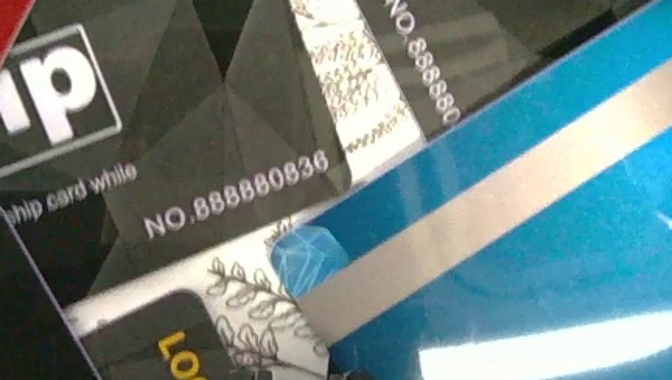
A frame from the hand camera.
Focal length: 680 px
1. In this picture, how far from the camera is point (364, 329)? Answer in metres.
0.100 metres
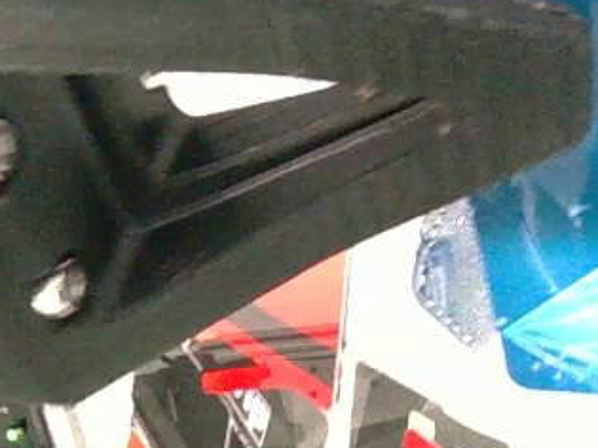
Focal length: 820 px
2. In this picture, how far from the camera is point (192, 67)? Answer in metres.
0.081 metres
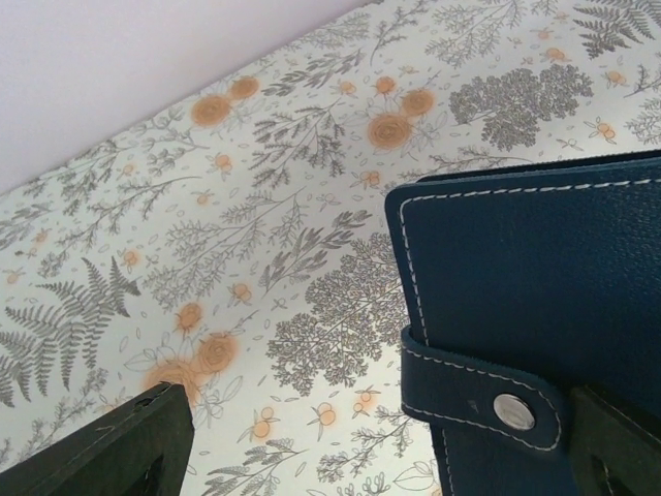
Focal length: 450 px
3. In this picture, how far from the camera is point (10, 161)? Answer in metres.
0.437 metres
